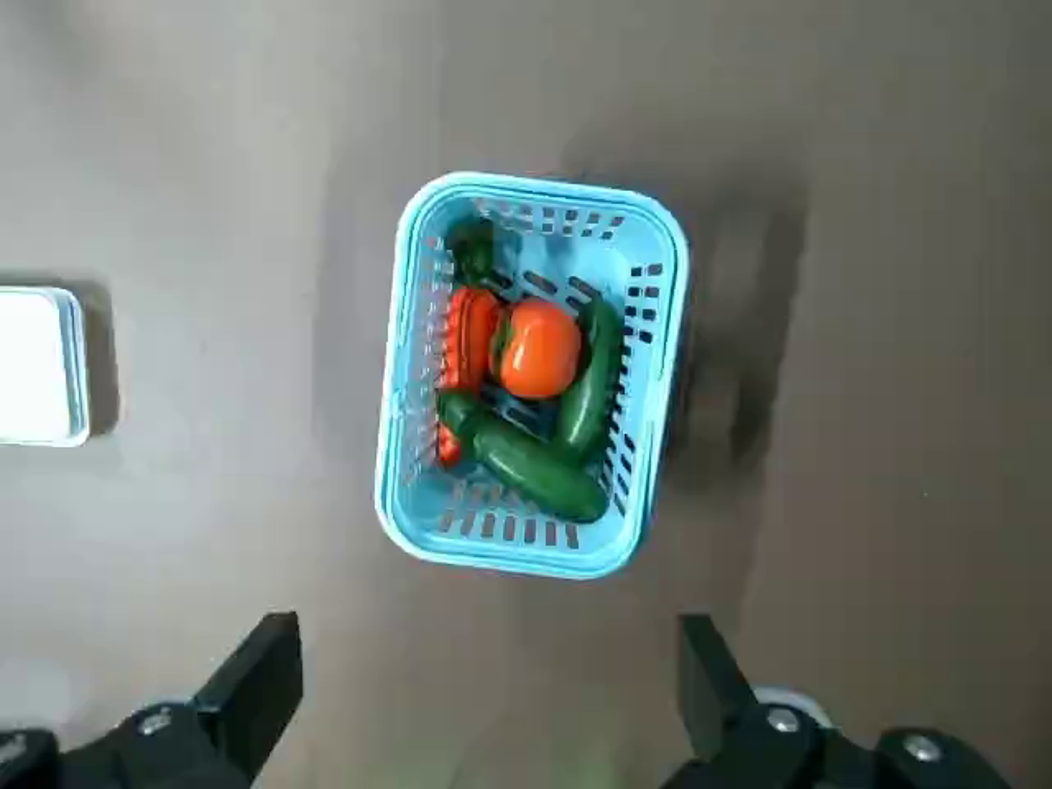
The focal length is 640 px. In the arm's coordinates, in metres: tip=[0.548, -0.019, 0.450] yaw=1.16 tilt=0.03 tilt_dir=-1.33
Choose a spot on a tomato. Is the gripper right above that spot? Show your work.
Tomato: pixel (536, 352)
Going straight down, the gripper lands at: (531, 400)
Gap right in the image ≈ 0.005 m
Gap up in the image ≈ 0.040 m
Image right, in the arm's axes = (cos(yaw), sin(yaw)) = (cos(1.16), sin(1.16)) = (0.399, 0.917)
Image up, in the arm's axes = (-sin(yaw), cos(yaw)) = (-0.917, 0.399)
Move = gap right × image right + gap up × image up = 0.005 × (0.399, 0.917) + 0.040 × (-0.917, 0.399) = (-0.035, 0.021) m
Goal = tip + move = (0.548, -0.019) + (-0.035, 0.021) = (0.513, 0.002) m
Length of the move = √((-0.035)² + 0.021²) = 0.041 m
Lined up (within 0.02 m)? 0.041 ≥ 0.02, so no
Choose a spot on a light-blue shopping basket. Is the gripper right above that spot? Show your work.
Light-blue shopping basket: pixel (543, 194)
Going straight down, the gripper lands at: (531, 400)
Gap right in the image ≈ 0.012 m
Gap up in the image ≈ 0.152 m
Image right, in the arm's axes = (cos(yaw), sin(yaw)) = (cos(1.16), sin(1.16)) = (0.399, 0.917)
Image up, in the arm's axes = (-sin(yaw), cos(yaw)) = (-0.917, 0.399)
Move = gap right × image right + gap up × image up = 0.012 × (0.399, 0.917) + 0.152 × (-0.917, 0.399) = (-0.135, 0.072) m
Goal = tip + move = (0.548, -0.019) + (-0.135, 0.072) = (0.413, 0.053) m
Length of the move = √((-0.135)² + 0.072²) = 0.153 m
Lined up (within 0.02 m)? 0.153 ≥ 0.02, so no
